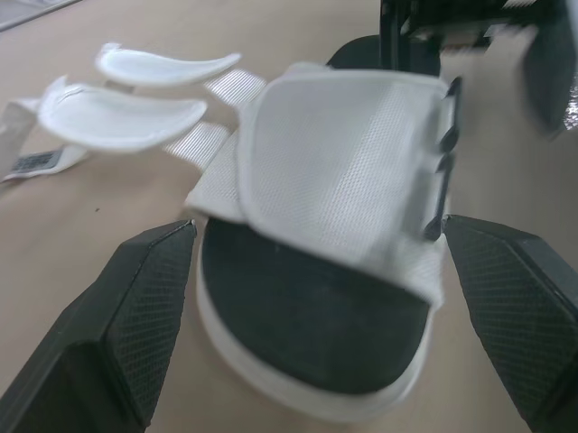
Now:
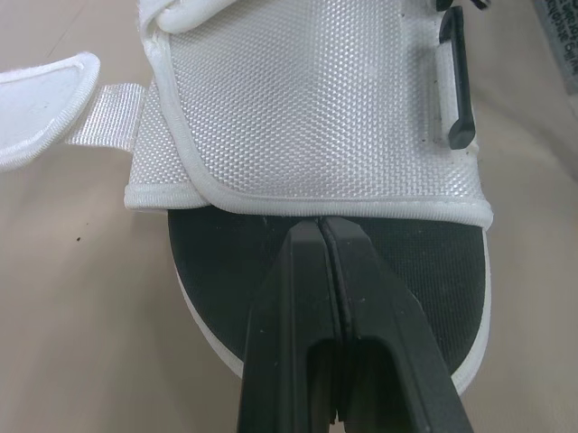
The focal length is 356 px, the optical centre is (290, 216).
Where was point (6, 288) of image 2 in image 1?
[55, 233]
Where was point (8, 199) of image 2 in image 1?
[73, 172]
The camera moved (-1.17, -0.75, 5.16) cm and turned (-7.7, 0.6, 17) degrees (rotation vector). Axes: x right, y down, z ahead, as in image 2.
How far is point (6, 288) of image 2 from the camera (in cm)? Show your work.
In image 1: (55, 233)
Lens distortion: small
Without the rotation = (55, 233) rotated by (7.7, -0.6, -17) degrees = (60, 254)
Parallax in x = 60 - 6 = 54 px
Pixels from centre = 60 - 290 = -230 px
Depth = (focal length * move right - pixels from centre * move ahead) / parallax = (356 * (-1.17) - (-230) * 5.16) / 54 = (-416.52 - (-1186.8)) / 54 = 770.28 / 54 = 14.3 cm
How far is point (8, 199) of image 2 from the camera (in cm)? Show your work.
In image 1: (73, 172)
Lens distortion: small
Without the rotation = (73, 172) rotated by (7.7, -0.6, -17) degrees = (54, 191)
Parallax in x = 54 - 8 = 46 px
Pixels from centre = 54 - 290 = -236 px
Depth = (focal length * move right - pixels from centre * move ahead) / parallax = (356 * (-1.17) - (-236) * 5.16) / 46 = (-416.52 - (-1217.76)) / 46 = 801.24 / 46 = 17.4 cm
